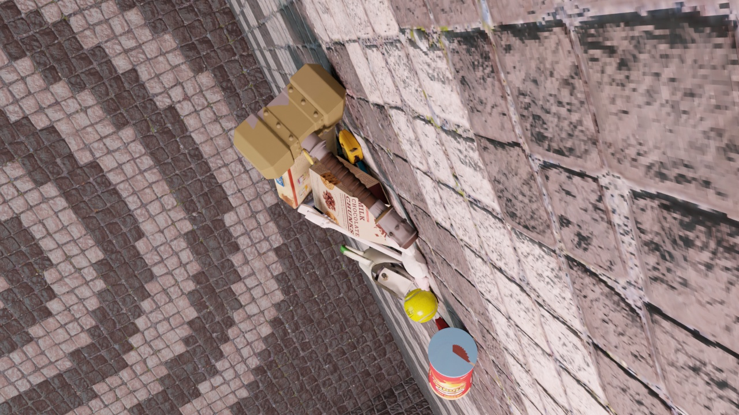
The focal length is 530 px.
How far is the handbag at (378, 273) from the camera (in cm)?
120.8
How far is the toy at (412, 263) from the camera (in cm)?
94.2
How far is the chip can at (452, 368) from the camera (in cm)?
95.9
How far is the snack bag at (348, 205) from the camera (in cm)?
101.6
